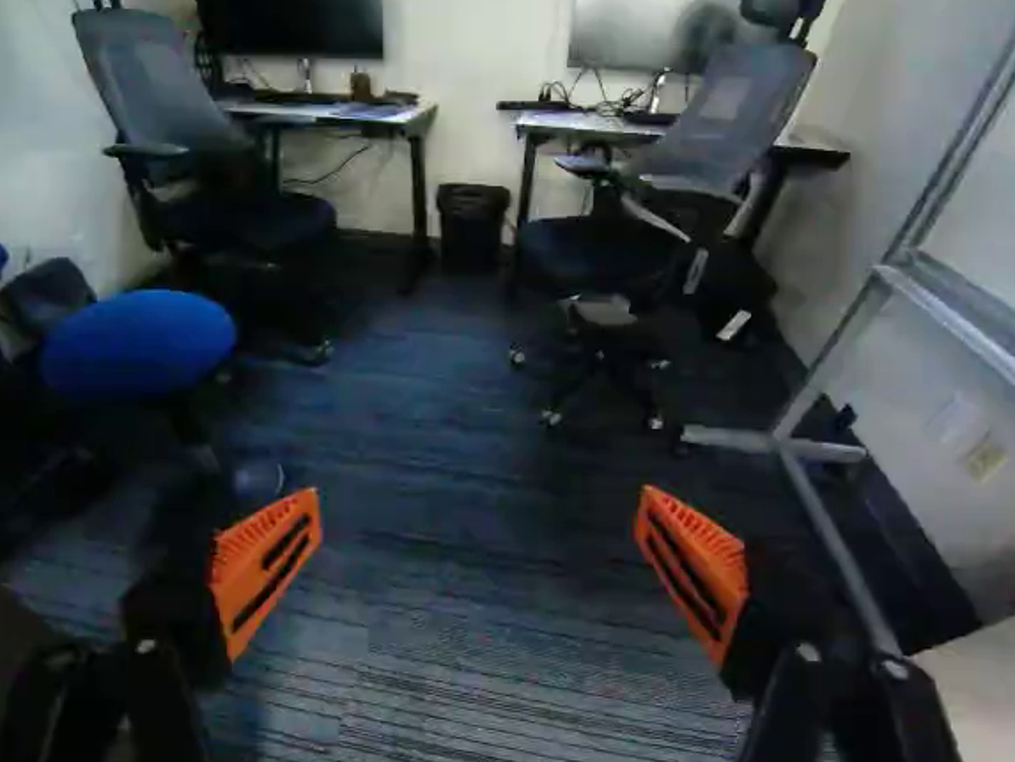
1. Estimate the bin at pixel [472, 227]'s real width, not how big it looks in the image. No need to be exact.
Approximately 31cm.
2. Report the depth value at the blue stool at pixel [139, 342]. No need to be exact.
The depth is 76cm.
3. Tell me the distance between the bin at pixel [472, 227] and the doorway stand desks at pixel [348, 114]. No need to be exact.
Close to 74cm.
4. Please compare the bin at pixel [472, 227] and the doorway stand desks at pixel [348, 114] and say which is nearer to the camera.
It's the doorway stand desks.
